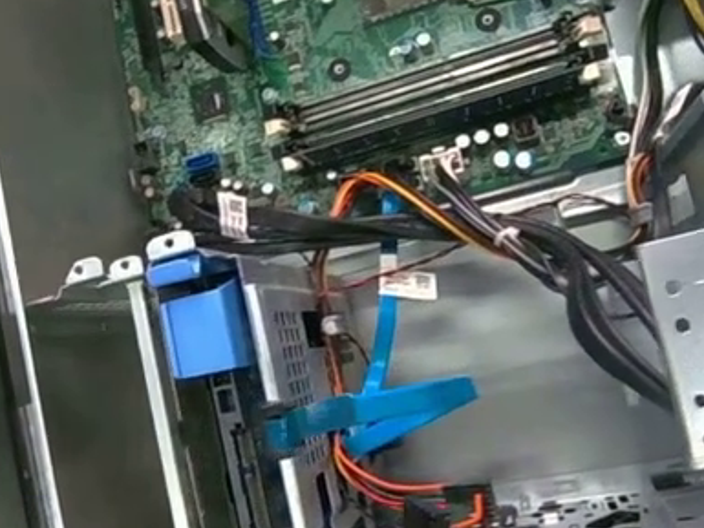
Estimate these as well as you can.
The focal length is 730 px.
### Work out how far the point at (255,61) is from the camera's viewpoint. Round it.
Approximately 38 cm

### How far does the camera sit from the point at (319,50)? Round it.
Approximately 38 cm

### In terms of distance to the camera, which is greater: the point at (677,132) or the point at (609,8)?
The point at (609,8)

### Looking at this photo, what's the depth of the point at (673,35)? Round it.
Approximately 35 cm

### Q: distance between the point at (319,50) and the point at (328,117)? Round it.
Approximately 4 cm

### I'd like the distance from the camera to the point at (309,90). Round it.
Approximately 38 cm

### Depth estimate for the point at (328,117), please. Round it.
Approximately 37 cm

